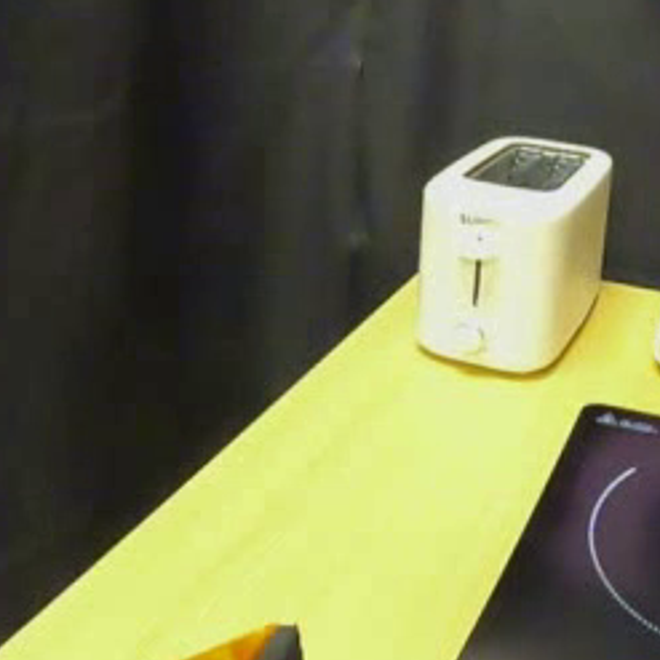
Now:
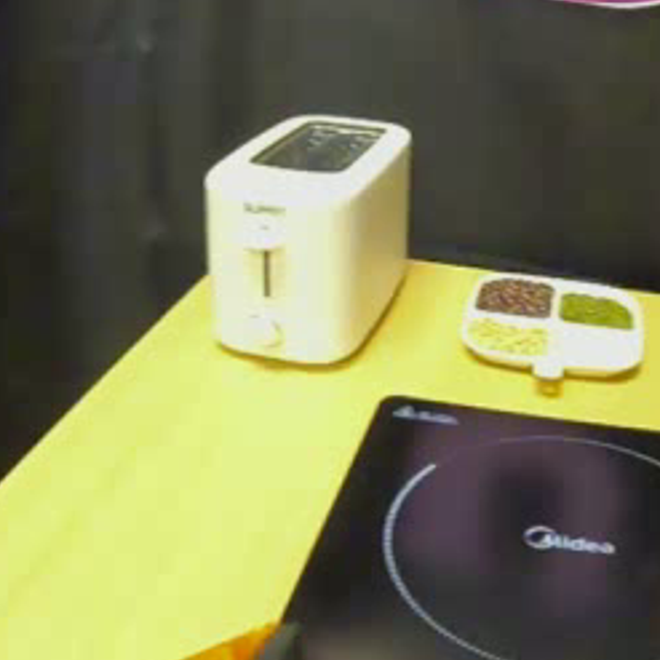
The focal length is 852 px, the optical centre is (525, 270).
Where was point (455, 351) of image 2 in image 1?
[648, 368]
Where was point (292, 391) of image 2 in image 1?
[491, 397]
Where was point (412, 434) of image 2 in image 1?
[604, 441]
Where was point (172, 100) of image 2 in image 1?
[377, 116]
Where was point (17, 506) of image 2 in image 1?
[219, 487]
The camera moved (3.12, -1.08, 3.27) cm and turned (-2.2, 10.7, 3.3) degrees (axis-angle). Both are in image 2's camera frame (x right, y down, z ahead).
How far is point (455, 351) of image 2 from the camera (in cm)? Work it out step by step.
Match in image 1: (648, 368)
Lens distortion: too large to triangulate
Depth ≈ 68.8 cm
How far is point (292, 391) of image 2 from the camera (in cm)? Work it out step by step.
Match in image 1: (491, 397)
Lens distortion: too large to triangulate
Depth ≈ 60.8 cm
